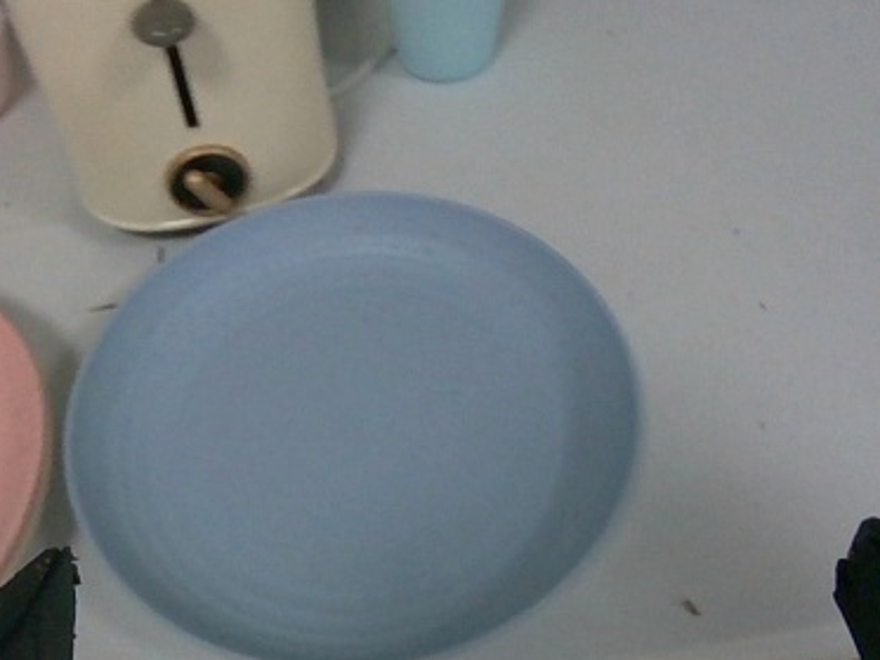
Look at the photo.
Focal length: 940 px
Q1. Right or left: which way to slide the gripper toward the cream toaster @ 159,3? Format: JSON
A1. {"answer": "left"}

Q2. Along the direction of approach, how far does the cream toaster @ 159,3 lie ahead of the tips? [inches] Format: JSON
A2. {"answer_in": 11.8}

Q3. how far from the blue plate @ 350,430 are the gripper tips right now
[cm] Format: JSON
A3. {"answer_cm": 28.6}

